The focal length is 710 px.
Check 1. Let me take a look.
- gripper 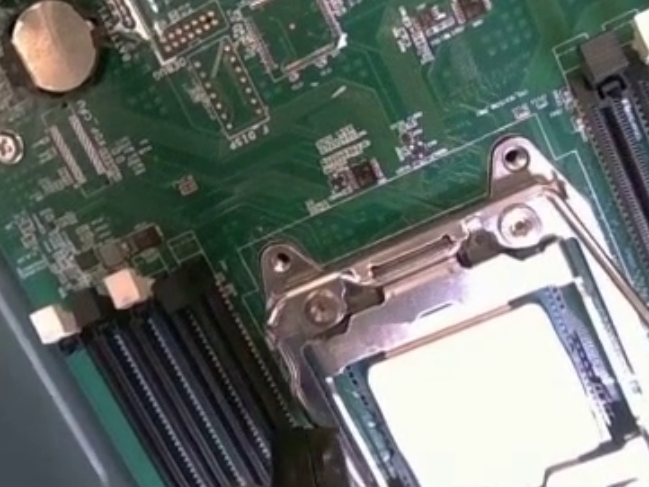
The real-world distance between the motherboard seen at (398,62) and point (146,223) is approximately 0.068 m.
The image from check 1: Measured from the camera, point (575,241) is 0.156 m away.
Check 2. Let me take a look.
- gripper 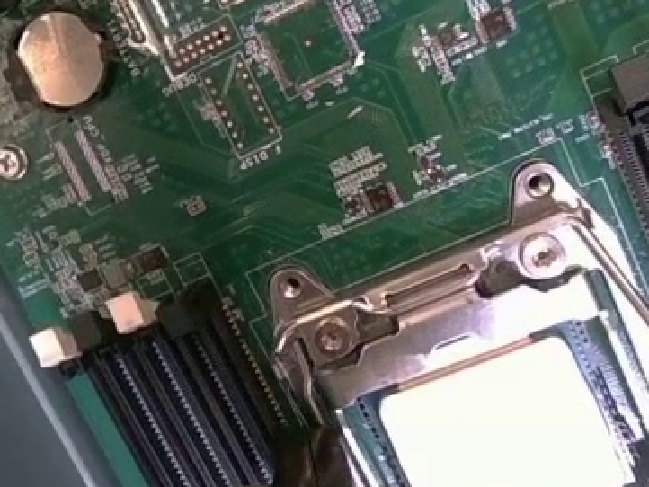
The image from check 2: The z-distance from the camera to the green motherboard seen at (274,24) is 0.145 m.
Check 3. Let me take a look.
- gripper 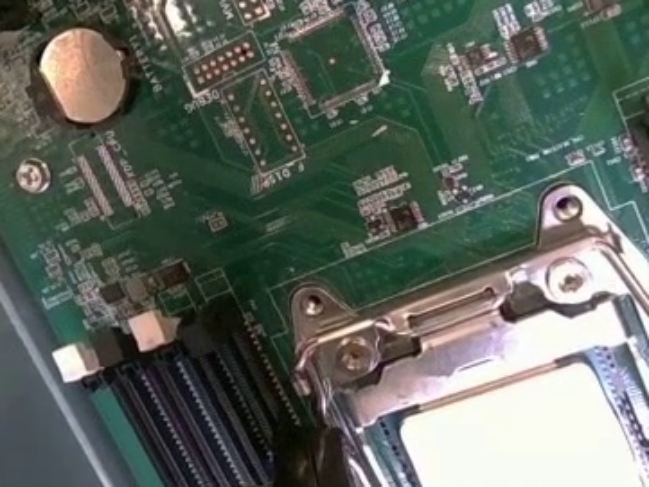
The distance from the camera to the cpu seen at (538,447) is 0.153 m.
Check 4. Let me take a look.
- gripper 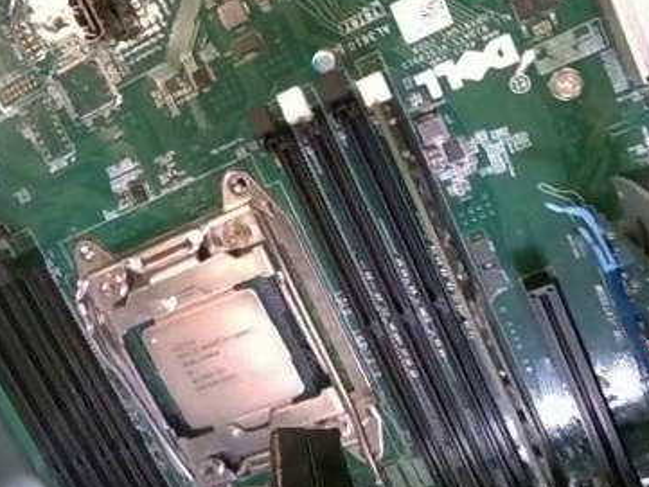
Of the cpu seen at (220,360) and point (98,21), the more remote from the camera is the cpu seen at (220,360).
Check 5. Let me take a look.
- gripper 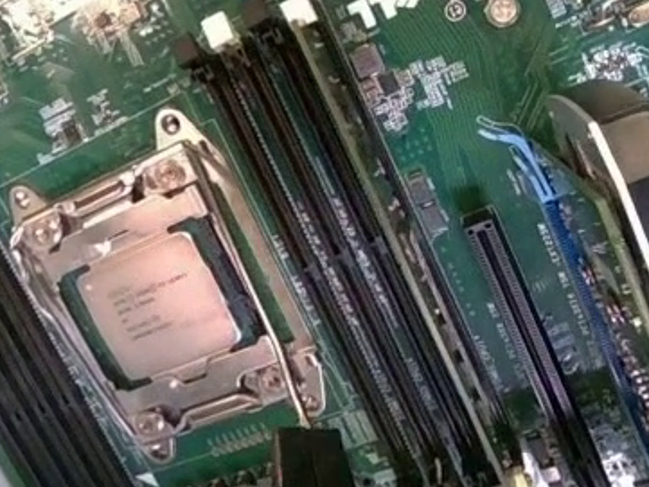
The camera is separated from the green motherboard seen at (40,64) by 0.202 m.
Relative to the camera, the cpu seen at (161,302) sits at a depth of 0.210 m.
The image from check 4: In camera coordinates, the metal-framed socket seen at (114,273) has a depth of 0.220 m.
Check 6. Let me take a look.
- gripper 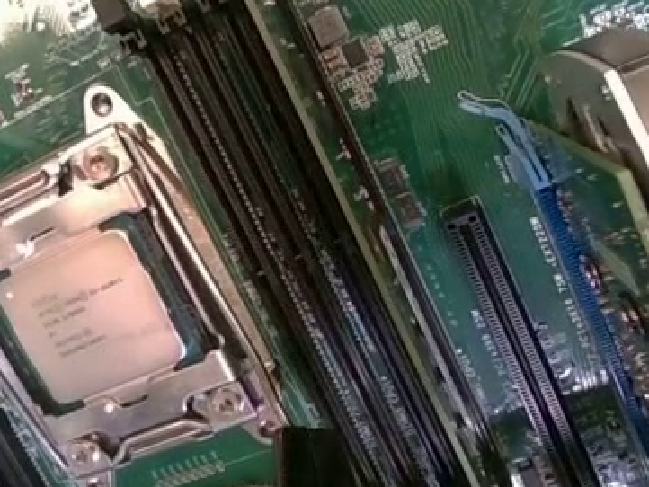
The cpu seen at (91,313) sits 0.178 m from the camera.
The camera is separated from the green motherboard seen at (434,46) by 0.160 m.
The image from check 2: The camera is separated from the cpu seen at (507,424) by 0.155 m.
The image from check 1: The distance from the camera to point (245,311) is 0.169 m.
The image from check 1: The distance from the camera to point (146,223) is 0.165 m.
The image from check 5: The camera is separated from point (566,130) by 0.150 m.
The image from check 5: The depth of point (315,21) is 0.170 m.
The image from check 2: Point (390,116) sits 0.148 m from the camera.
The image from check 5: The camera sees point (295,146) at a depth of 0.194 m.
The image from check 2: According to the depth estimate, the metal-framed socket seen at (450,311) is 0.150 m from the camera.
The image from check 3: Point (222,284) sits 0.160 m from the camera.
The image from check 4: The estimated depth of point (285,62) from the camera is 0.198 m.
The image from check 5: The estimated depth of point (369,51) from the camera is 0.187 m.
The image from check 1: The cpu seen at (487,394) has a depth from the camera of 0.162 m.
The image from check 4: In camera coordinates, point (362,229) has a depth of 0.206 m.
